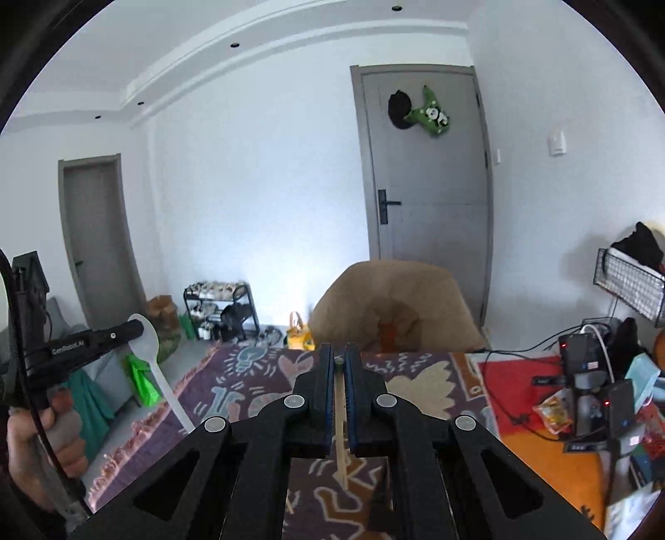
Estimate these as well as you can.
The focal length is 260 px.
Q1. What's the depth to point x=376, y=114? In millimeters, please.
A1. 1390 millimeters

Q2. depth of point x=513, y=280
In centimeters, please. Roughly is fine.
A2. 121 centimeters

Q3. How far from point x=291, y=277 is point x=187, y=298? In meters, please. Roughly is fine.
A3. 0.98 meters

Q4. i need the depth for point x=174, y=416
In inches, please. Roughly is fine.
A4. 17 inches

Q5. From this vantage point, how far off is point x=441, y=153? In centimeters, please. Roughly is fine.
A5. 140 centimeters

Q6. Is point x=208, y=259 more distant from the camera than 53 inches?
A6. yes

